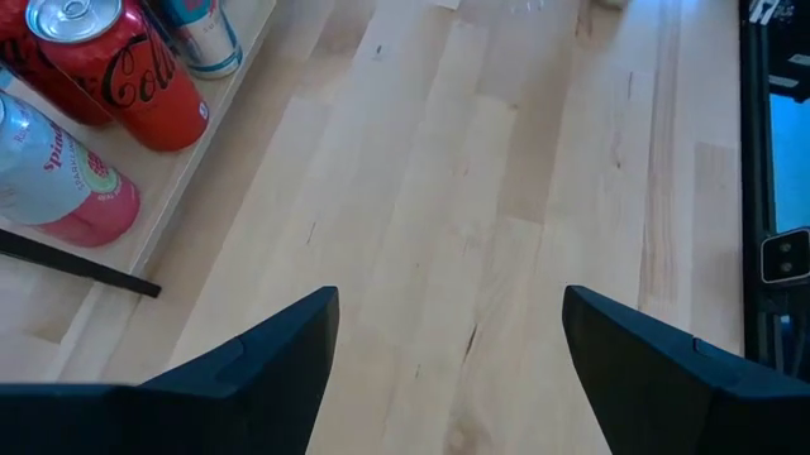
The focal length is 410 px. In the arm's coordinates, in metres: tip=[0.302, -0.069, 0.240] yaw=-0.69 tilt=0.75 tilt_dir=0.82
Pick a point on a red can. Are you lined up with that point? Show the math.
Red can: pixel (23, 58)
Spot straight below the gripper: (406, 371)
Error right in the picture ≈ -0.272 m
Error up in the picture ≈ 0.197 m
Picture right, in the arm's axes = (cos(yaw), sin(yaw)) = (cos(-0.69), sin(-0.69)) = (0.771, -0.637)
Picture up, in the arm's axes = (-sin(yaw), cos(yaw)) = (0.637, 0.771)
Move = error right · picture right + error up · picture up = -0.272 · (0.771, -0.637) + 0.197 · (0.637, 0.771) = (-0.084, 0.325) m
New position = tip + move = (0.302, -0.069) + (-0.084, 0.325) = (0.218, 0.256) m
Length of the move = √((-0.084)² + 0.325²) = 0.336 m
Lined up (within 0.02 m)? 0.336 ≥ 0.02, so no
